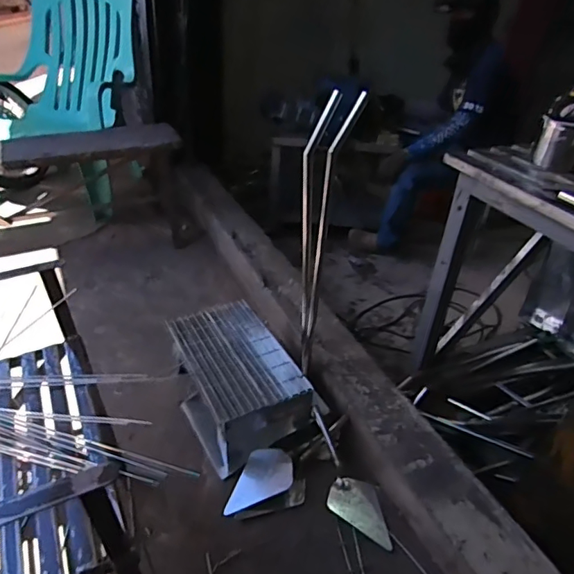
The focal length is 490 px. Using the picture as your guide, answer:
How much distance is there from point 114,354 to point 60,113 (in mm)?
1472

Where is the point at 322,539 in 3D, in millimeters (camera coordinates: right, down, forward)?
(71, 514, 987)

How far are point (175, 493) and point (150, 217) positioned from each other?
54.04 inches

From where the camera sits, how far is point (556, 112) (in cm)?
107.6

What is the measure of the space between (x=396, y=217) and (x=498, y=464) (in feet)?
4.289

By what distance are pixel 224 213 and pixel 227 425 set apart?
1.072 m

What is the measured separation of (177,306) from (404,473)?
95.5cm

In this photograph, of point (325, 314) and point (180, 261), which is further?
point (180, 261)

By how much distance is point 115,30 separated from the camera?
221.4cm

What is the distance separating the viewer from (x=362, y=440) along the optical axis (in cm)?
113.8

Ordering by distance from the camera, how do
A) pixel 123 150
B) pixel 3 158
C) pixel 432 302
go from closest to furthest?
pixel 432 302 < pixel 3 158 < pixel 123 150

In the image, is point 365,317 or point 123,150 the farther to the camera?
point 365,317

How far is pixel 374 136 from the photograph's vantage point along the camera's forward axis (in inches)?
87.39

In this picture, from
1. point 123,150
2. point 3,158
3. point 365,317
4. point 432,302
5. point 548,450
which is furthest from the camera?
point 365,317

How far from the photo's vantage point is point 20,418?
71.8cm

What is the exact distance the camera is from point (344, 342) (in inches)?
52.46

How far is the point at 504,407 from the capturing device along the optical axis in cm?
146.3

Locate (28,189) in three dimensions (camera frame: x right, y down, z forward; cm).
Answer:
(-126.4, -47.5, 236.7)

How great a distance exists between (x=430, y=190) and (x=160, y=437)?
1786mm

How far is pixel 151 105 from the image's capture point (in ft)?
7.404

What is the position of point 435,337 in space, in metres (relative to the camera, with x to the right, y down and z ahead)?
(0.449, 0.154, 1.471)

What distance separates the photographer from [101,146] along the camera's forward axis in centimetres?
181.0
